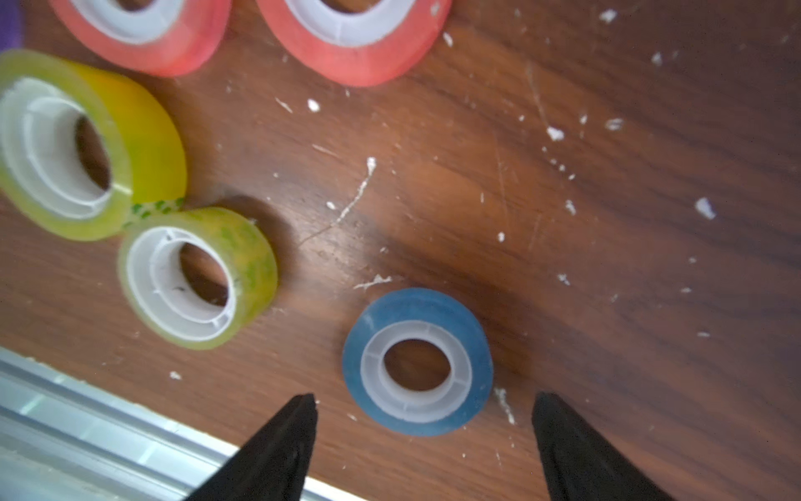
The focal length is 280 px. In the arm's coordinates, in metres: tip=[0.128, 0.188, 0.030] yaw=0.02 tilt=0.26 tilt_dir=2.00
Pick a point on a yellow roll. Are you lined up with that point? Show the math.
Yellow roll: pixel (137, 119)
Going straight down, the gripper lands at: (428, 391)
Gap right in the picture: about -0.090 m
Gap up in the picture: about 0.089 m
Picture right, in the arm's axes = (cos(yaw), sin(yaw)) = (cos(0.02), sin(0.02)) = (1.000, 0.020)
Picture up, in the arm's axes = (-sin(yaw), cos(yaw)) = (-0.020, 1.000)
Move = gap right * picture right + gap up * picture up = -0.090 * (1.000, 0.020) + 0.089 * (-0.020, 1.000) = (-0.092, 0.087) m
Goal = tip + move = (0.128, 0.188) + (-0.092, 0.087) = (0.036, 0.275) m
Distance to move = sqrt((-0.092)^2 + 0.087^2) = 0.127 m
Lined up (within 0.02 m)? 0.127 >= 0.02, so no
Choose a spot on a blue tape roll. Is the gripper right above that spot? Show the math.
Blue tape roll: pixel (413, 314)
Going straight down, the gripper lands at: (428, 391)
Gap right in the picture: about -0.006 m
Gap up in the picture: about 0.030 m
Picture right, in the arm's axes = (cos(yaw), sin(yaw)) = (cos(0.02), sin(0.02)) = (1.000, 0.020)
Picture up, in the arm's axes = (-sin(yaw), cos(yaw)) = (-0.020, 1.000)
Move = gap right * picture right + gap up * picture up = -0.006 * (1.000, 0.020) + 0.030 * (-0.020, 1.000) = (-0.007, 0.030) m
Goal = tip + move = (0.128, 0.188) + (-0.007, 0.030) = (0.121, 0.218) m
Distance to move = sqrt((-0.007)^2 + 0.030^2) = 0.031 m
Lined up (within 0.02 m)? 0.031 >= 0.02, so no
